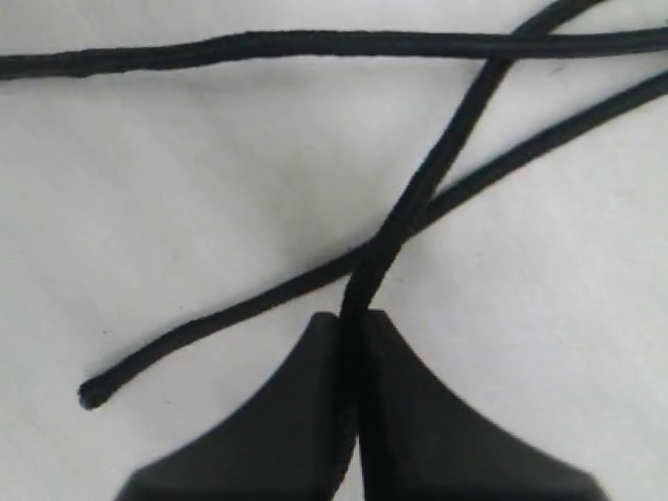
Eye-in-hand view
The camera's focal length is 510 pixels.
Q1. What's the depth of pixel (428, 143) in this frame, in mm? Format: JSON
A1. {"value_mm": 158}

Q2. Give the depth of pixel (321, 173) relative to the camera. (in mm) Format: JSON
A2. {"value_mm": 161}

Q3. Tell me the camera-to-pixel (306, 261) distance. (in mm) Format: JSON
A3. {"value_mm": 167}

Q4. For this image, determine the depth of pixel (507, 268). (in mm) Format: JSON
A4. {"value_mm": 164}

